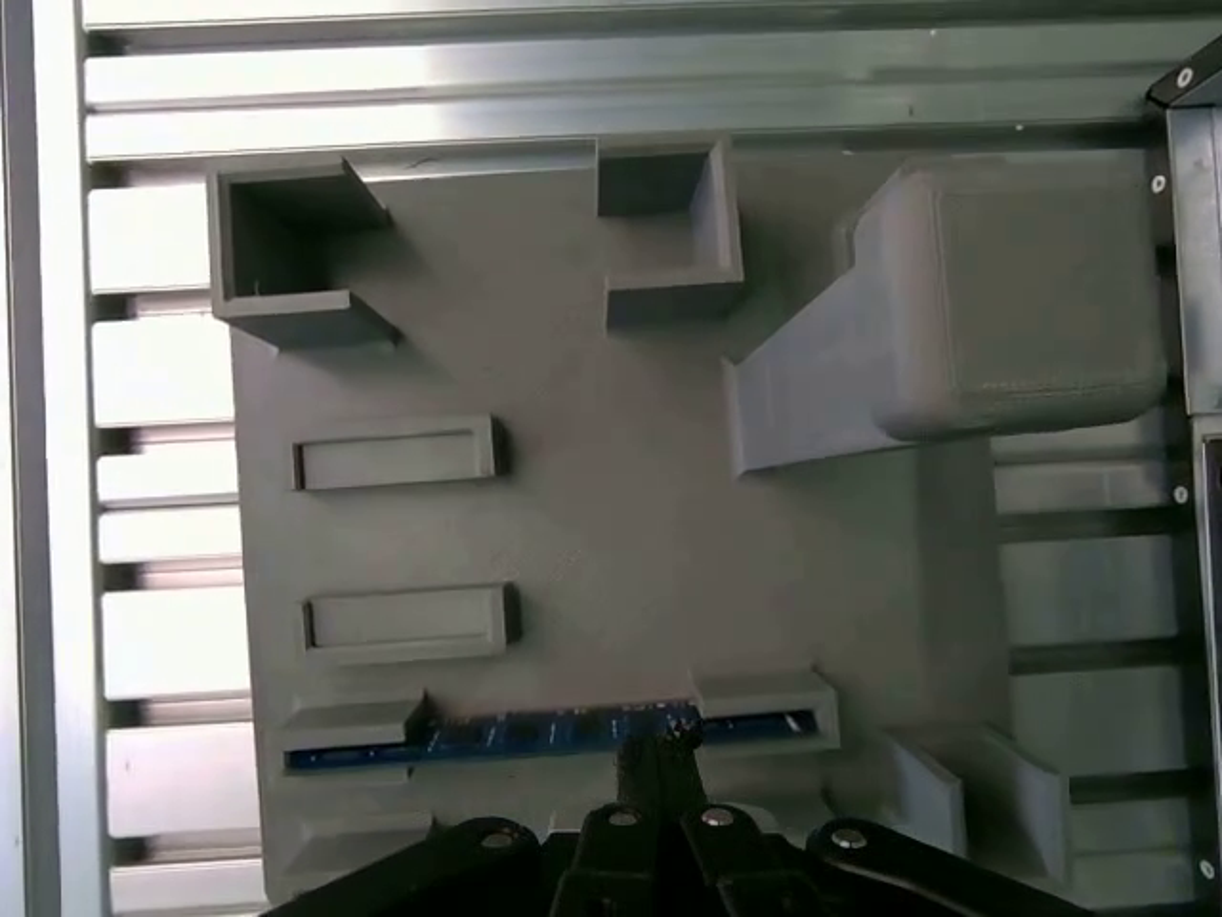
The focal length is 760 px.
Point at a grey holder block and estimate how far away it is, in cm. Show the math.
Position in the image: (277, 220)
Edges: (294, 168), (307, 349)
Size in pixels = √((307 − 294)² + (349 − 168)²) = 181 px
Real size ≈ 4.8 cm
Distance from the camera = focal length × real size ÷ size in pixels = 760 × 4.8 ÷ 181 = 20.2 cm
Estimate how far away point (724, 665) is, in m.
0.215
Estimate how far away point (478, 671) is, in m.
0.213
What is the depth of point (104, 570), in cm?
22.0
